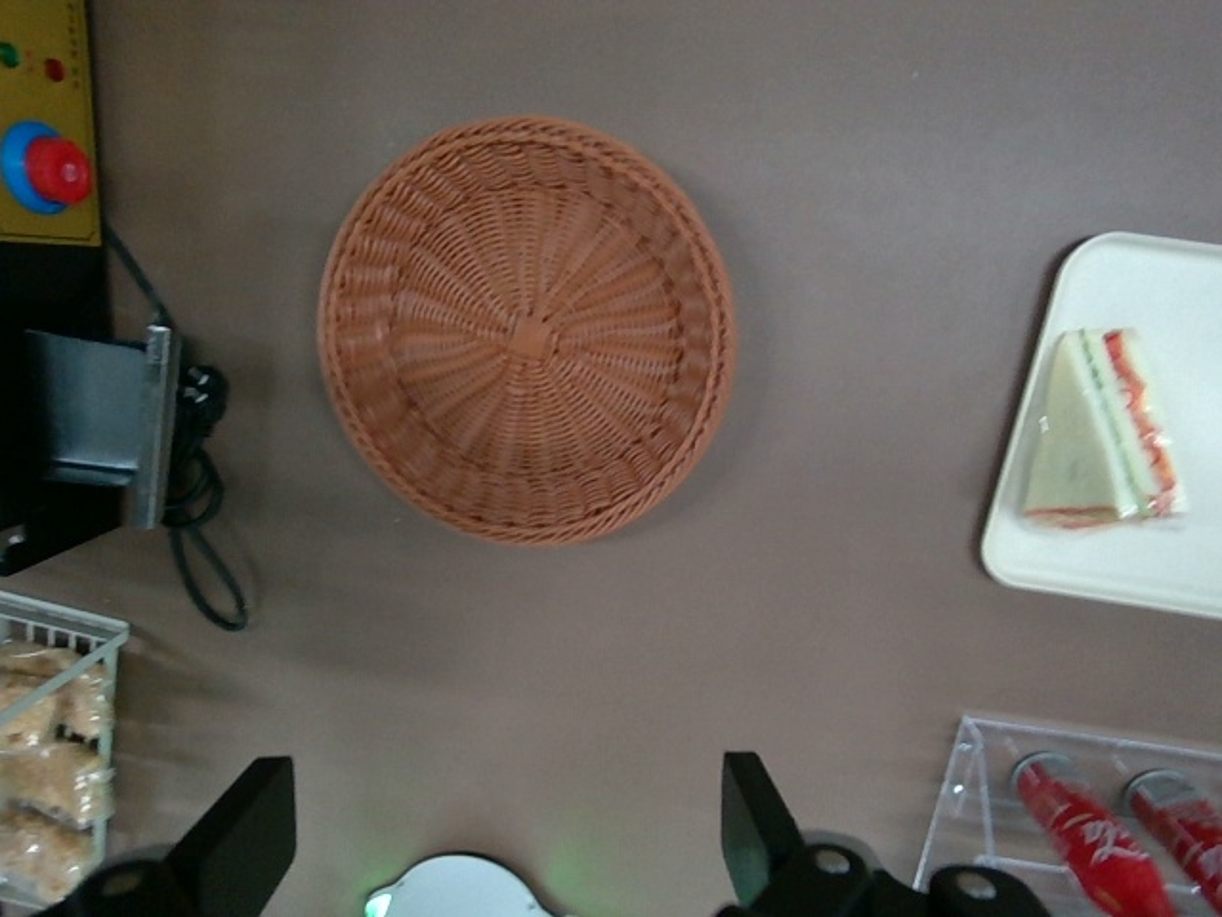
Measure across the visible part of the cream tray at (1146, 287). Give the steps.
Actual size ≈ 27.4 cm
Edges: (1098, 601), (1144, 235)
Apparent size = sqrt((1144 - 1098)^2 + (601 - 235)^2) = 369 px
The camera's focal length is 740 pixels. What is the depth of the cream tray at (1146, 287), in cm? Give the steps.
Depth = focal length * actual size / apparent size = 740 * 27.4 / 369 = 54.9 cm
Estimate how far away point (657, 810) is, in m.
0.665
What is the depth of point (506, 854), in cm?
69.1
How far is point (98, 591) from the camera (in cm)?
65.7
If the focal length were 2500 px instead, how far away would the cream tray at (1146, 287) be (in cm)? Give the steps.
Depth = focal length * actual size / apparent size = 2500 * 27.4 / 369 = 185.6 cm
